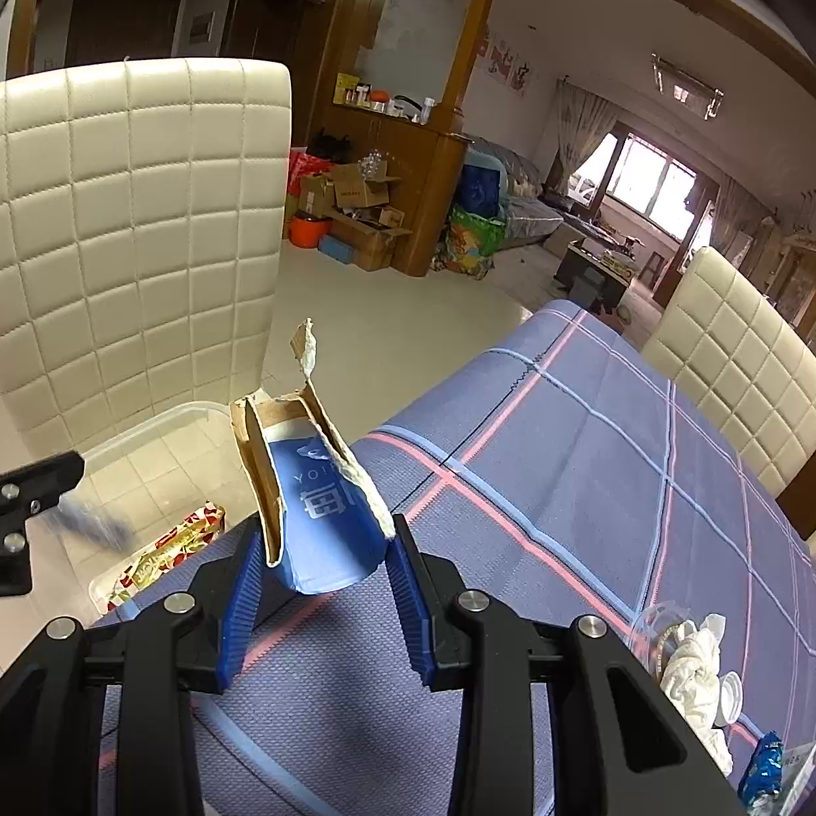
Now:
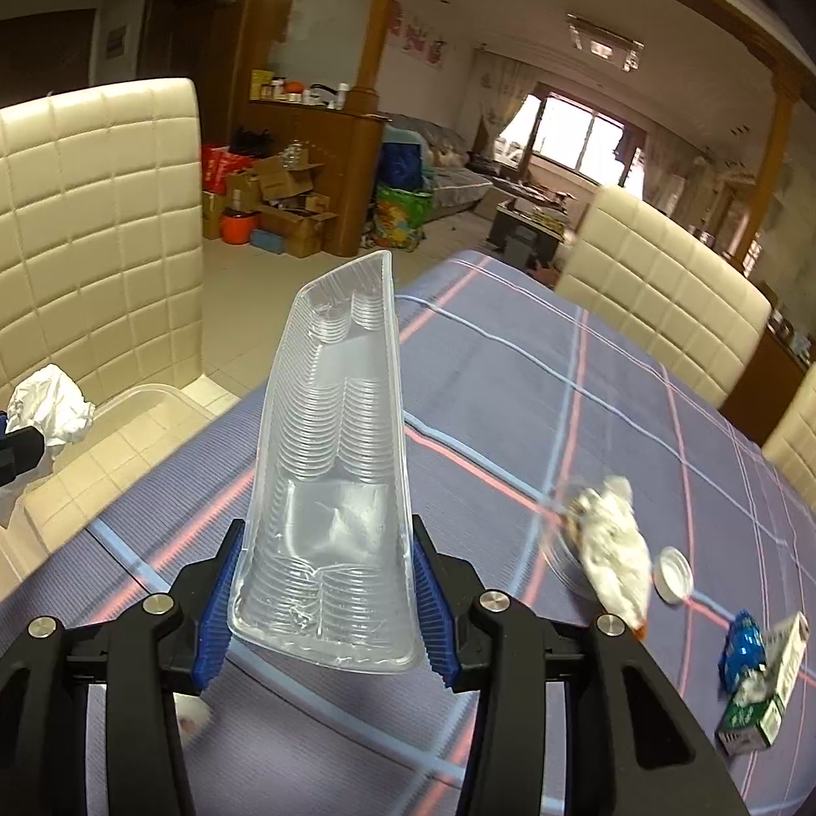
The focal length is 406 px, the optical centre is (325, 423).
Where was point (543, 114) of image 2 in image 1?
[620, 155]
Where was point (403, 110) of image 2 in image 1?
[482, 133]
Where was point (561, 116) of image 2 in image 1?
[637, 159]
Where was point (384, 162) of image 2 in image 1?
[462, 184]
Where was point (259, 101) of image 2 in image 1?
[342, 106]
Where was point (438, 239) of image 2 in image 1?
[507, 270]
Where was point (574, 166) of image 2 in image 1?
[644, 210]
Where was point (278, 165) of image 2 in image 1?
[356, 173]
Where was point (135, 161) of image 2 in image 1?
[218, 147]
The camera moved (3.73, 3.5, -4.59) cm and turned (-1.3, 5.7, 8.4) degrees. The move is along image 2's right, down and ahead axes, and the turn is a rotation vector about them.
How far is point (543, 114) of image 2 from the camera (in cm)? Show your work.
Same point in image 1: (620, 155)
Lens distortion: too large to triangulate
Depth ≈ 369.1 cm
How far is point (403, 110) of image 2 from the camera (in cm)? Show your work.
Same point in image 1: (482, 133)
Lens distortion: too large to triangulate
Depth ≈ 322.0 cm
